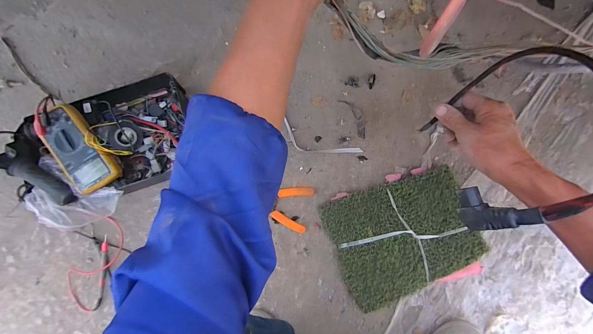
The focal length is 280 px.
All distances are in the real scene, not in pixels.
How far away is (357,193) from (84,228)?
23.90 inches

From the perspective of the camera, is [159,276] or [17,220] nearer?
[159,276]

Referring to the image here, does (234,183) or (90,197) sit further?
(90,197)

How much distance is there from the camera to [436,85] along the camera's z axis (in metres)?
0.685

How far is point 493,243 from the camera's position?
2.042 feet

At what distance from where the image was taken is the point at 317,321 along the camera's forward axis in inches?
23.45

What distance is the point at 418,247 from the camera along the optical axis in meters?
0.582

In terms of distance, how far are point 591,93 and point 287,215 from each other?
79.4 centimetres

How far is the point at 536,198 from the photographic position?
0.316 m

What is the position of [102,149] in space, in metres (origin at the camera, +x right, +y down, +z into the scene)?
(-0.390, -0.036, 0.557)

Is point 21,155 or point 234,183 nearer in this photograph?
point 234,183

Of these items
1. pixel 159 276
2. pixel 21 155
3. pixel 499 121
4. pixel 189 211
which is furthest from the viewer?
pixel 21 155

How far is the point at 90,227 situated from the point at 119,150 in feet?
0.647

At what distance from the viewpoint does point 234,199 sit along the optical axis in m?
0.235

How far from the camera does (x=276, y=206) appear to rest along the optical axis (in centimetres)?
64.1

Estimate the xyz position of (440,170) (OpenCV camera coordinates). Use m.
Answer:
(0.315, 0.008, 0.608)

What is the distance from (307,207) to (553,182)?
16.93 inches

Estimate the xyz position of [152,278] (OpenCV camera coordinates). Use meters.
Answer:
(-0.095, 0.074, 0.183)

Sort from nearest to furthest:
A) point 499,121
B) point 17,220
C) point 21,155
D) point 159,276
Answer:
point 159,276 < point 499,121 < point 21,155 < point 17,220

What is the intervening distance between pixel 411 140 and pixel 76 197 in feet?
2.444

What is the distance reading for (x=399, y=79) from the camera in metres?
0.687

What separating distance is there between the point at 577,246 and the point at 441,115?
0.213 meters

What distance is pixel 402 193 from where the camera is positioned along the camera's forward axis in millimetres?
602
